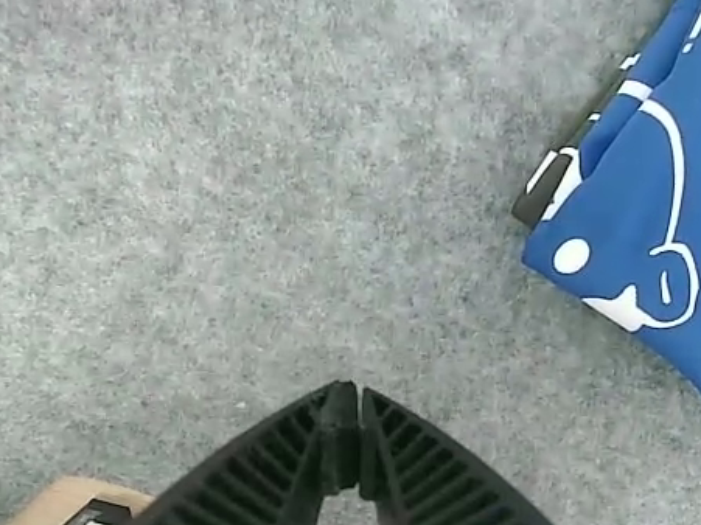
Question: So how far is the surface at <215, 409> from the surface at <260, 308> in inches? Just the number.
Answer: 1.6

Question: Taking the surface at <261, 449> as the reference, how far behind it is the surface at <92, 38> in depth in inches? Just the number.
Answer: 4.7

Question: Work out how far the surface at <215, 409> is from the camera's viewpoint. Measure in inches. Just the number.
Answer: 9.8

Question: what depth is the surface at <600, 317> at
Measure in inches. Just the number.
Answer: 9.9

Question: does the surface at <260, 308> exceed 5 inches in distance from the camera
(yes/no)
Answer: yes

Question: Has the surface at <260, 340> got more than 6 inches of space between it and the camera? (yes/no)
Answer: yes

